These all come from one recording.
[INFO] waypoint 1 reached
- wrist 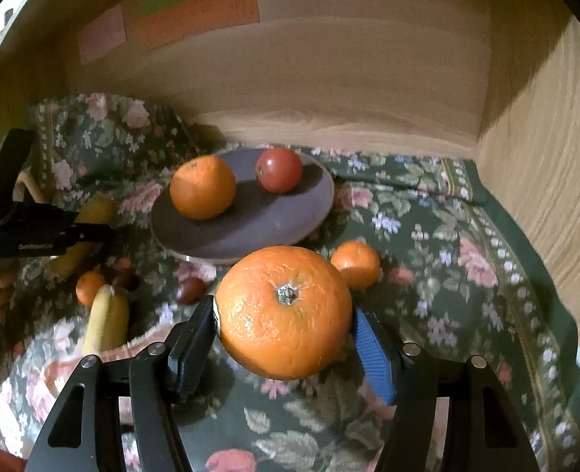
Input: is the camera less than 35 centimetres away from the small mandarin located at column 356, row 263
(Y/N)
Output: Y
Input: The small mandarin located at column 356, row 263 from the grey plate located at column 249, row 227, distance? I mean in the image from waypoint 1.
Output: 10.7 centimetres
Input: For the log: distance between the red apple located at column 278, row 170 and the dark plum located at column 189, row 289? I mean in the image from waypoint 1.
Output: 13.8 centimetres
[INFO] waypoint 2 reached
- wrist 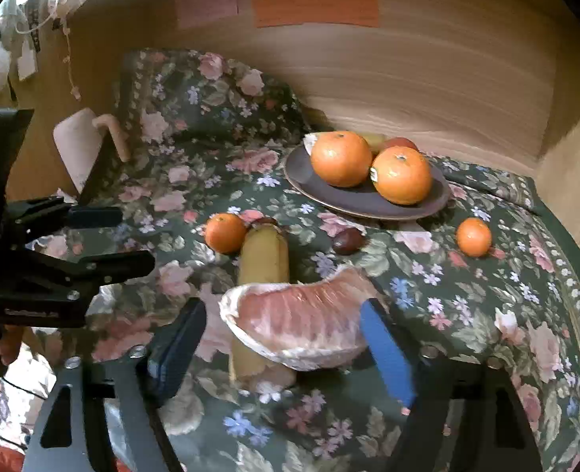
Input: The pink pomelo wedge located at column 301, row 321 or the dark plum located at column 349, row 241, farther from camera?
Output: The dark plum
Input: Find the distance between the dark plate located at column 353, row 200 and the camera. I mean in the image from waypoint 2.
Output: 24.1 centimetres
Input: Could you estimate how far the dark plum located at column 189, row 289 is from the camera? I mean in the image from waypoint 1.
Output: 17.1 centimetres
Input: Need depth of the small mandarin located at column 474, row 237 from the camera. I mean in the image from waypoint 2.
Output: 17.4 centimetres
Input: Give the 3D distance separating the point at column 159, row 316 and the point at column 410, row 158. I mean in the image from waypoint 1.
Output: 35.0 centimetres
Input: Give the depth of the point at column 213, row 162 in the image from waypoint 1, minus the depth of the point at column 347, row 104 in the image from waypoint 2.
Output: -14.1 centimetres
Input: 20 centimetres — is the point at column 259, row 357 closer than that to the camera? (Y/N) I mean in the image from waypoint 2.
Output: Y
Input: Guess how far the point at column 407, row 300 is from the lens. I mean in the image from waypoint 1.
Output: 16.6 centimetres
